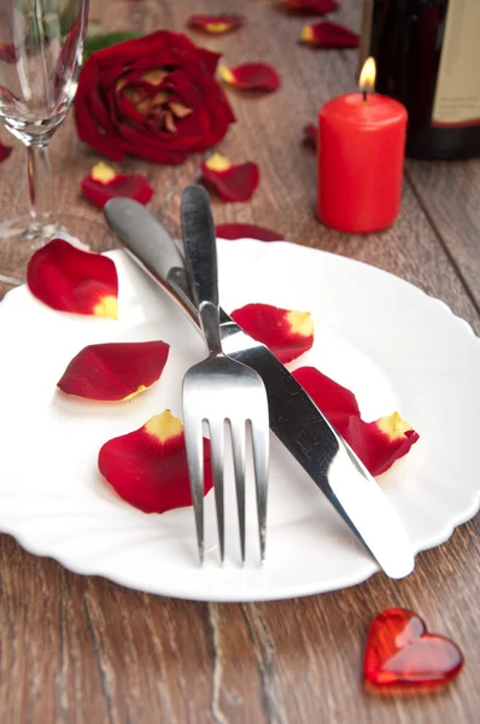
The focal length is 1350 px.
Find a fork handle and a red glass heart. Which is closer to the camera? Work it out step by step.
Fork handle: pixel (202, 262), depth: about 57.9 cm
Red glass heart: pixel (408, 653), depth: about 43.6 cm
Depths: 43.6 < 57.9
Closer to the camera: red glass heart
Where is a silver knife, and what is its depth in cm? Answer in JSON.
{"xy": [281, 401], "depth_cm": 49.9}
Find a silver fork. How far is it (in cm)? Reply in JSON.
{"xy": [218, 389], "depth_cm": 48.3}
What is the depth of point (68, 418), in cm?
51.3
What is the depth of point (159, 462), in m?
0.481
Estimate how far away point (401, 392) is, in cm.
53.0
